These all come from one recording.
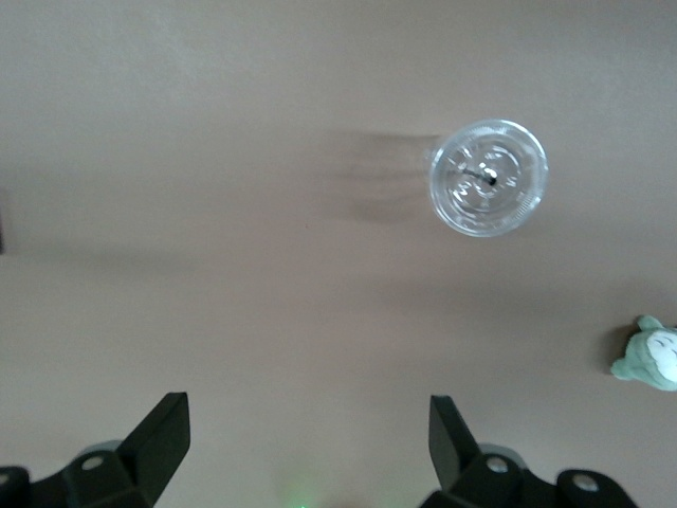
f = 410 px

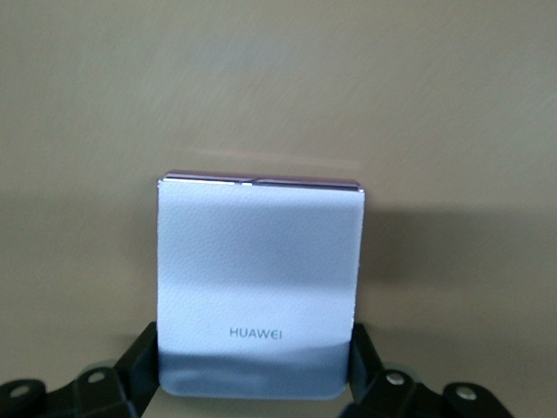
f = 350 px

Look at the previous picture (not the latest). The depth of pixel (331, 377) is 22.5 inches.
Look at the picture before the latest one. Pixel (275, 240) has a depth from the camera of 19.9 inches.
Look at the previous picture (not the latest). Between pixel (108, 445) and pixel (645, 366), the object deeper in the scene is pixel (108, 445).
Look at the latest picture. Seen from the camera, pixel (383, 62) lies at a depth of 5.4 inches.
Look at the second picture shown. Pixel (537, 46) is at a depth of 5.3 inches.
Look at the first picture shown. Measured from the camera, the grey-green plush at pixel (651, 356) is 20.0 inches away.
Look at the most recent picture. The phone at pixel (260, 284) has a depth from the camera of 5.1 inches.
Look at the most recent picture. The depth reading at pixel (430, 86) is 5.4 inches.
